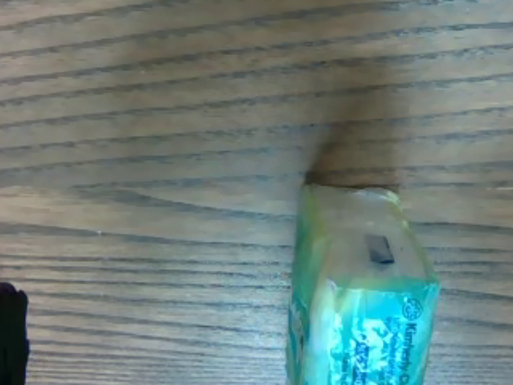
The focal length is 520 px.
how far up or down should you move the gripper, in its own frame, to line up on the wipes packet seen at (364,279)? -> 0.4 cm up.
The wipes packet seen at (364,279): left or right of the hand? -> Right.
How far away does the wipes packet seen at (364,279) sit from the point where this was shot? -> 9.7 cm.
